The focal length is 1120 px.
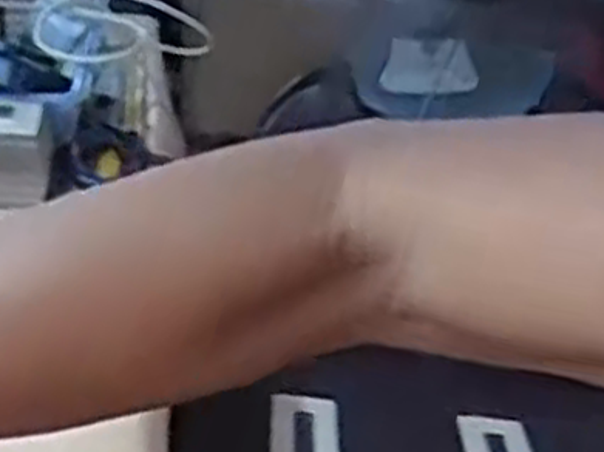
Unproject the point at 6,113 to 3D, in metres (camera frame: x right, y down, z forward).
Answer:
(-0.175, -0.067, 0.650)

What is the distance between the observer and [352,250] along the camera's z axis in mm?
295

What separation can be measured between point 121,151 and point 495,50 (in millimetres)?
389

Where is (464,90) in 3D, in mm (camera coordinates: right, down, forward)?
(141, -120, 992)

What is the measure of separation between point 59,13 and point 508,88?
0.412 meters

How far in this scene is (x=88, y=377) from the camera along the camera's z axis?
27.8cm

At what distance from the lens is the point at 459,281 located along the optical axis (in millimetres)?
274

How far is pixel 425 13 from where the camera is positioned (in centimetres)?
90.6

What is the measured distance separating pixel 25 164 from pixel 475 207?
0.439 m

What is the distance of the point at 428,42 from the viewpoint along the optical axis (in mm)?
956

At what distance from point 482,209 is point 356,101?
27.42 inches

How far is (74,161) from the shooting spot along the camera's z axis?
680 mm

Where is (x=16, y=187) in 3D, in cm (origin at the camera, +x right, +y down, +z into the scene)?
(-17.3, -2.3, 66.2)

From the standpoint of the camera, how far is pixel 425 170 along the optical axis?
0.290 meters

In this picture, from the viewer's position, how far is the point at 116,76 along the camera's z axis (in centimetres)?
79.4

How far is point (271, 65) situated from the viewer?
1.460 metres
